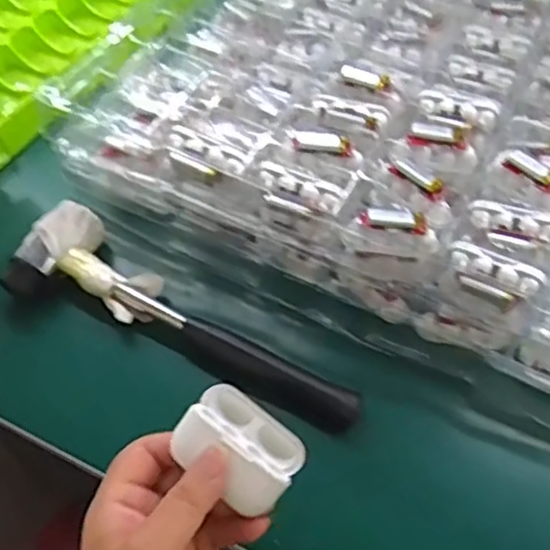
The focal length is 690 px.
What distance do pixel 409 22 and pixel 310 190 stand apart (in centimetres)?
24.1

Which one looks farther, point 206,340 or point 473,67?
point 473,67

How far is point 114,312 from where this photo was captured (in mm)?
494

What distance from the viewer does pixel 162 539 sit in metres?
0.330

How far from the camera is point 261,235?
501mm

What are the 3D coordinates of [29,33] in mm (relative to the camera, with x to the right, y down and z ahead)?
(-225, -222, 644)

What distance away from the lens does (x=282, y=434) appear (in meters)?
0.388

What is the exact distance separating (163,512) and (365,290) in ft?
0.685

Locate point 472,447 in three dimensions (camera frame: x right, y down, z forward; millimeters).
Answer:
(133, 116, 455)

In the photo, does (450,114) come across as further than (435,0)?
No

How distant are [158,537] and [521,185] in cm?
32.5

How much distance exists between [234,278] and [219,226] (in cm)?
4.1

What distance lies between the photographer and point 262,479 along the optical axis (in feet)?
1.189

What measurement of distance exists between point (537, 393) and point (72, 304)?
331 millimetres

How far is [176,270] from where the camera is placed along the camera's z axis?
535mm

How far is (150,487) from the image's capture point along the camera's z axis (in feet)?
1.234

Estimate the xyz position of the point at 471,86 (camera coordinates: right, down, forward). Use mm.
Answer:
(163, -156, 559)

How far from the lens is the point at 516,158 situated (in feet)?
1.525

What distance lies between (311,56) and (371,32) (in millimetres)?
55

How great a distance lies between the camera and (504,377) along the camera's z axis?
45.6 cm
